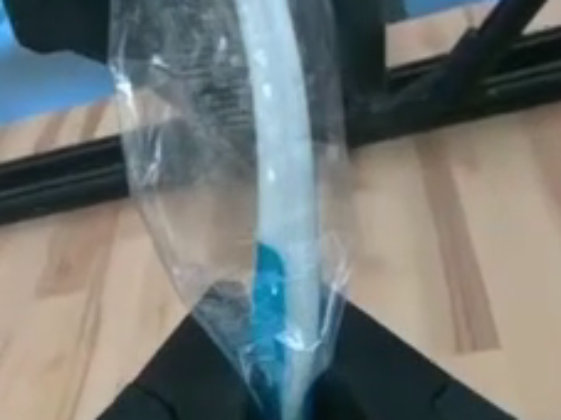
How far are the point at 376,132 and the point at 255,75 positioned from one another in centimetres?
52.4

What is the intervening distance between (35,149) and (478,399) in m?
0.717

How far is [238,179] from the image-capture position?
92mm

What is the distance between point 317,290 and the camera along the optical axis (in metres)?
0.085

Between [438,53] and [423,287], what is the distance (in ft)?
0.873

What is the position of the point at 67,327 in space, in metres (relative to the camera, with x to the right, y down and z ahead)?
(-0.144, 0.079, 0.534)

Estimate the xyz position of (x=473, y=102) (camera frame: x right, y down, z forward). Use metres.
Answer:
(0.136, -0.078, 0.587)

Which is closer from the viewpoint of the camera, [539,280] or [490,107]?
[539,280]

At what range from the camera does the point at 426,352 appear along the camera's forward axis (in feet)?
1.443

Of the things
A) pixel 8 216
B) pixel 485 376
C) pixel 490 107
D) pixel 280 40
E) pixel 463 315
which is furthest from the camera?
pixel 8 216

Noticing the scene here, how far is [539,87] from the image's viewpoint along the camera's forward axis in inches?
22.78

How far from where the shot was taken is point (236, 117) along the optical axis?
3.57 inches

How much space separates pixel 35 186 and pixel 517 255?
0.395 metres

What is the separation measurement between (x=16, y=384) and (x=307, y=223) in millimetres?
465

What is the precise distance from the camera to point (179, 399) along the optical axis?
71mm

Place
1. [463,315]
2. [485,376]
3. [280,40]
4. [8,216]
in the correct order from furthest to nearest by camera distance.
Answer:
[8,216], [463,315], [485,376], [280,40]

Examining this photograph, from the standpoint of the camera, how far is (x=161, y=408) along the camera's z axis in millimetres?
69

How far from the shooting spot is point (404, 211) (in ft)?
1.758

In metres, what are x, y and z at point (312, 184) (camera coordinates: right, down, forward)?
(0.003, -0.003, 0.085)

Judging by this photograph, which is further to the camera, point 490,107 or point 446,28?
point 446,28

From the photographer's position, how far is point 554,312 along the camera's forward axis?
1.434 feet

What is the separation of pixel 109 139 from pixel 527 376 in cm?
41.5
